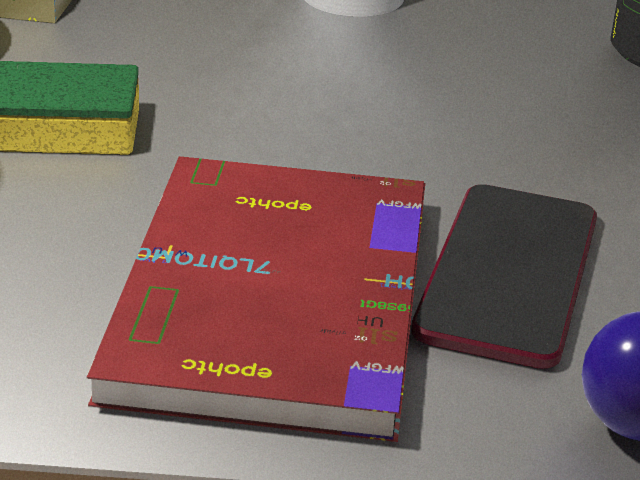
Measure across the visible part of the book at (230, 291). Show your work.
Real span ≈ 13.7 cm
Opposite edges: (127, 280), (411, 311)
Span in the image = √((411 - 127)² + (311 - 280)²) = 286 px
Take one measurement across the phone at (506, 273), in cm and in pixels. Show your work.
Real span ≈ 7.3 cm
Opposite edges: (438, 257), (577, 291)
Span in the image = √((577 - 438)² + (291 - 257)²) = 143 px
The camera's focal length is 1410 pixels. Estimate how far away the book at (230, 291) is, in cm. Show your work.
Distance from the camera = focal length · real span / span in the image = 1410 · 13.7 / 286 = 67.5 cm
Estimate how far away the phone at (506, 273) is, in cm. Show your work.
Distance from the camera = focal length · real span / span in the image = 1410 · 7.3 / 143 = 72.0 cm
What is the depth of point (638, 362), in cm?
59.1
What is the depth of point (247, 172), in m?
0.773
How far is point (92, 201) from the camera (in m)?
0.771
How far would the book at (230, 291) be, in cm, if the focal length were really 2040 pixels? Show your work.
Distance from the camera = focal length · real span / span in the image = 2040 · 13.7 / 286 = 97.7 cm
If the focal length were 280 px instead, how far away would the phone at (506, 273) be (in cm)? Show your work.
Distance from the camera = focal length · real span / span in the image = 280 · 7.3 / 143 = 14.3 cm
